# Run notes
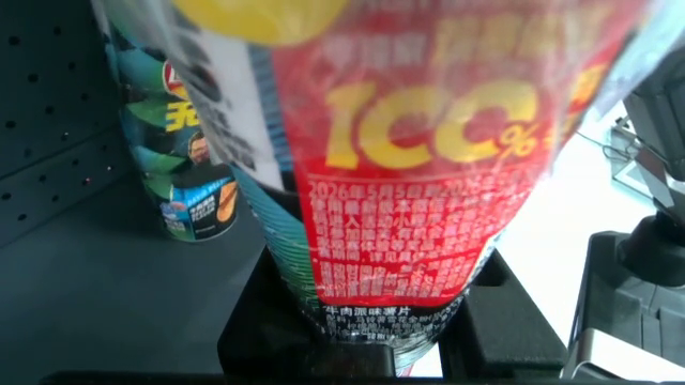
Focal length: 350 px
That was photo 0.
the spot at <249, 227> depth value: 28 centimeters
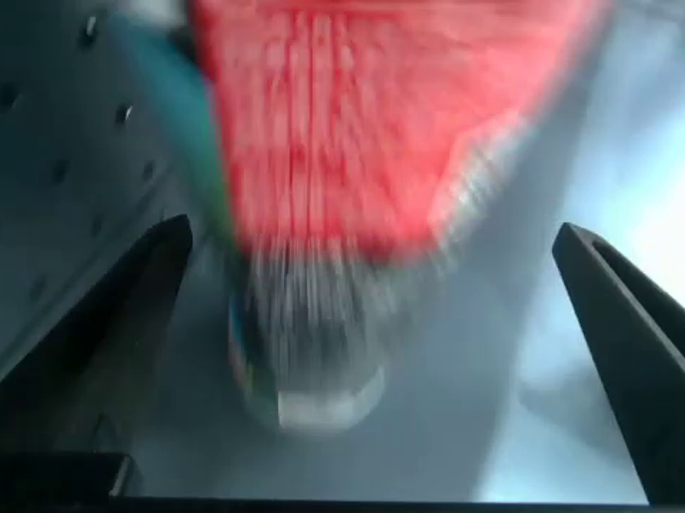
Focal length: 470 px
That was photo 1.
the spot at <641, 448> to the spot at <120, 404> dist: 10 centimeters
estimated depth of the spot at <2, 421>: 7 centimeters
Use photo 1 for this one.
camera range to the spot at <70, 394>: 7 centimeters
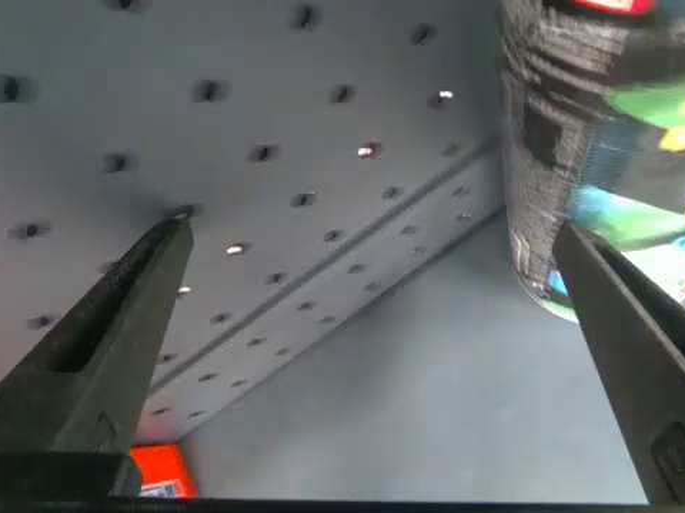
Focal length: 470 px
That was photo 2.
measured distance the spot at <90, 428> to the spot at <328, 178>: 9 centimeters
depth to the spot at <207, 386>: 19 centimeters
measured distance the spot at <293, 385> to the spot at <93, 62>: 16 centimeters
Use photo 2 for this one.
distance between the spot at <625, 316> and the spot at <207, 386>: 16 centimeters
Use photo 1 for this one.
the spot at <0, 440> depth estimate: 6 centimeters
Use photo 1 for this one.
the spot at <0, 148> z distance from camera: 12 centimeters
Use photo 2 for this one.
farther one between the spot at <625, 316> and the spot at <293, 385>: the spot at <293, 385>
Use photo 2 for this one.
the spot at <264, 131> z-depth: 11 centimeters
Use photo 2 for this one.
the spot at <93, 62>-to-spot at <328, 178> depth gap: 6 centimeters
